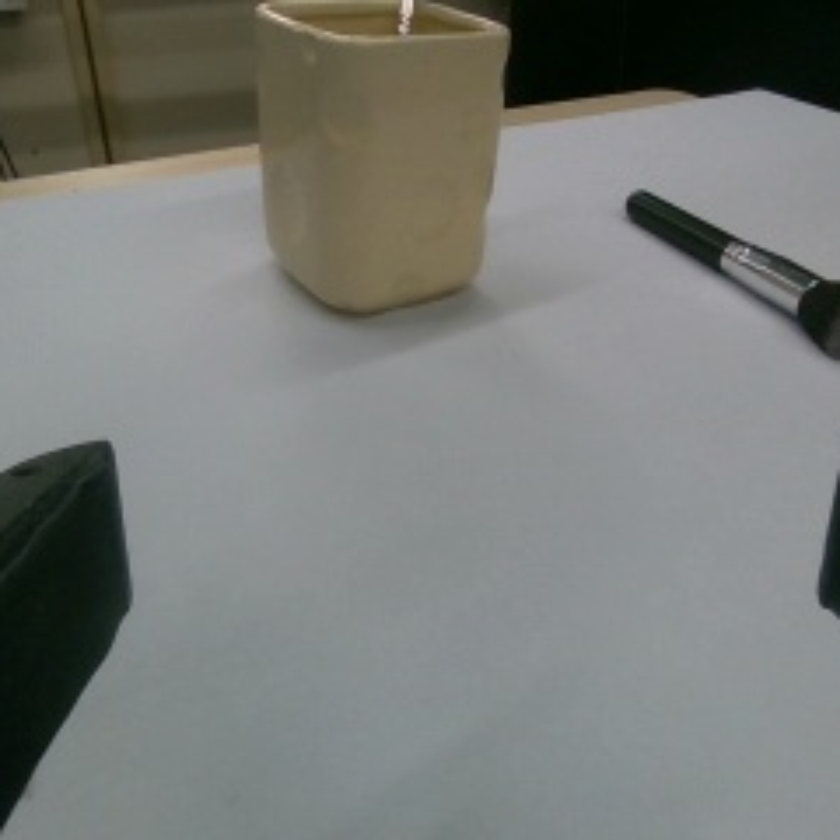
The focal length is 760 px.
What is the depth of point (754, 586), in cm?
21.4
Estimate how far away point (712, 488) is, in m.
0.247
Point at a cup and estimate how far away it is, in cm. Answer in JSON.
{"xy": [379, 99], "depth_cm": 26.5}
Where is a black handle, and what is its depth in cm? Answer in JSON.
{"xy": [652, 215], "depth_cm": 40.5}
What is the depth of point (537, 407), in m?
0.277
